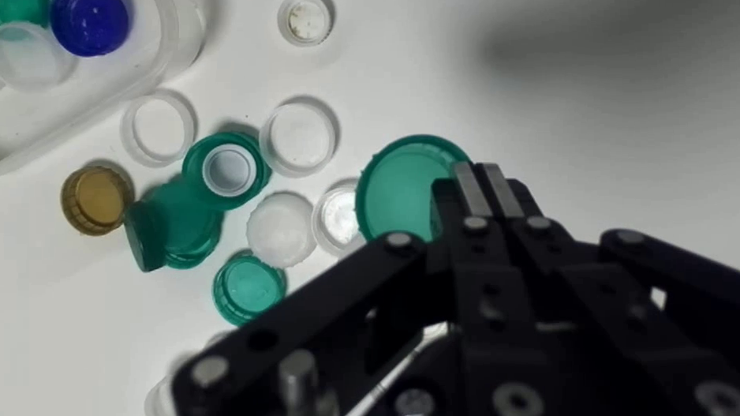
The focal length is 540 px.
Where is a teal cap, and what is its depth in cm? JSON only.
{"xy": [248, 291], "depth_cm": 31.0}
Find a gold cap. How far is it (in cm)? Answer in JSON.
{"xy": [96, 197], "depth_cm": 31.7}
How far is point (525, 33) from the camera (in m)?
0.271
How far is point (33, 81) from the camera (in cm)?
30.3
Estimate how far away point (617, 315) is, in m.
0.089
